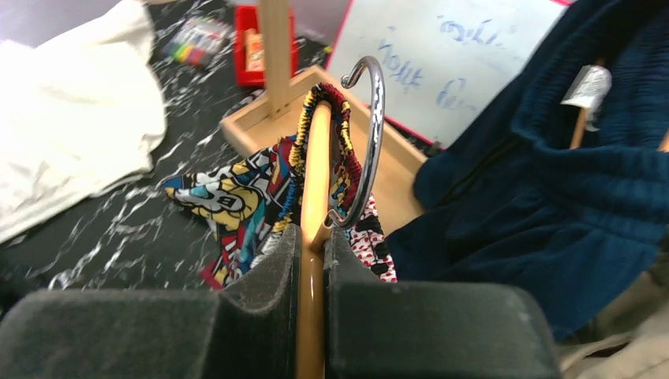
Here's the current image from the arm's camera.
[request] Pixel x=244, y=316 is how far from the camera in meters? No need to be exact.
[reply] 0.04 metres.
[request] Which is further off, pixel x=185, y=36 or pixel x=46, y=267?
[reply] Pixel x=185, y=36, by depth.
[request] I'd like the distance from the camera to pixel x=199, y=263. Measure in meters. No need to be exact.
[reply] Approximately 0.56 metres.
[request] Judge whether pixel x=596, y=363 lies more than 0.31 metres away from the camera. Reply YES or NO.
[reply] NO
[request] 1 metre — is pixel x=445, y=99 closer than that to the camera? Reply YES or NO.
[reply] YES
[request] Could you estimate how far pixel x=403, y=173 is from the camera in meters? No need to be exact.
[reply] Roughly 0.68 metres from the viewpoint.
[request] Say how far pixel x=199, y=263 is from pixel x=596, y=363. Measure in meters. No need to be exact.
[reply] It's about 0.52 metres.
